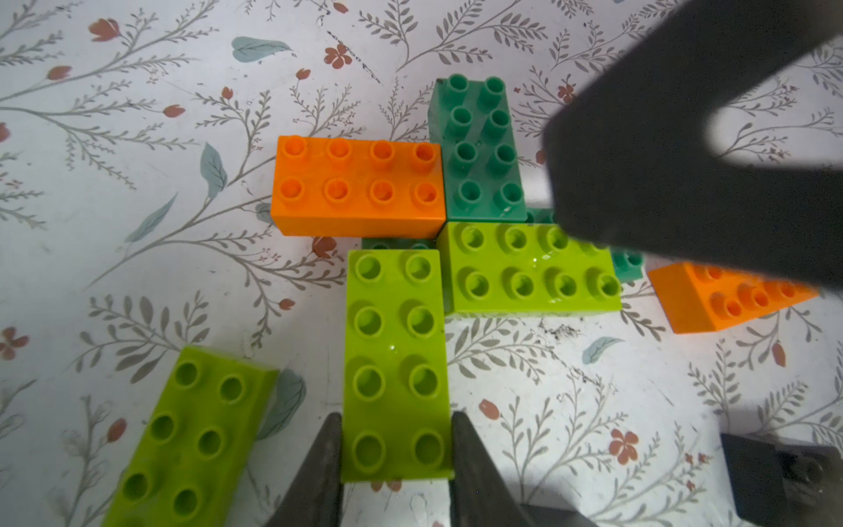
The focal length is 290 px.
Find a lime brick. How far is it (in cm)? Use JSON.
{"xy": [397, 360], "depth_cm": 8.6}
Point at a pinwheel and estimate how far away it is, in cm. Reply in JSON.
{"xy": [474, 182], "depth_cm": 11.3}
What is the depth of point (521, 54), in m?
0.186
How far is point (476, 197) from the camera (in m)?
0.113
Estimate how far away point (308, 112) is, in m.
0.156
